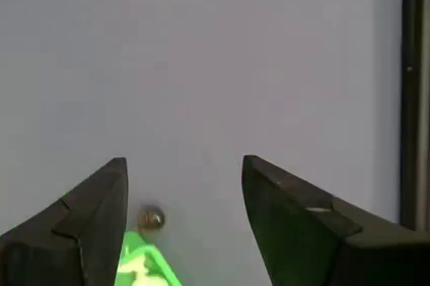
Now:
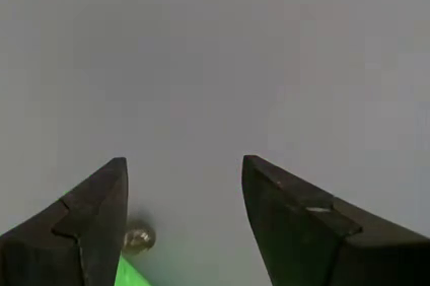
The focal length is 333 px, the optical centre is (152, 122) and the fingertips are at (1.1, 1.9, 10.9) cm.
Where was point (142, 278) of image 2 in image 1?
[154, 249]
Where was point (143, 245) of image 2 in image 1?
[156, 223]
